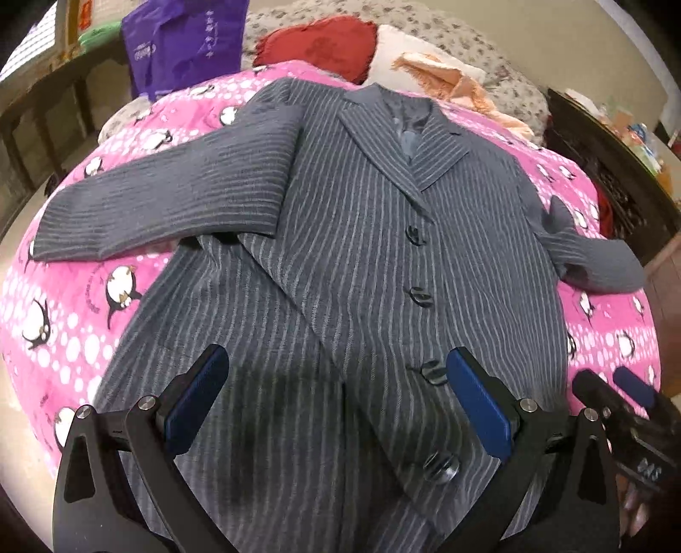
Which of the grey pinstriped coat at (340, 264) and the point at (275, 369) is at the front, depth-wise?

the point at (275, 369)

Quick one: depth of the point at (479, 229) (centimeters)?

26.2 centimetres

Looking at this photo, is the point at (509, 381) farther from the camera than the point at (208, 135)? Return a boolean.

false

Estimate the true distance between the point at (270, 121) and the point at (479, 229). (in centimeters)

25.8 centimetres

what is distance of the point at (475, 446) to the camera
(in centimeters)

12.1 centimetres

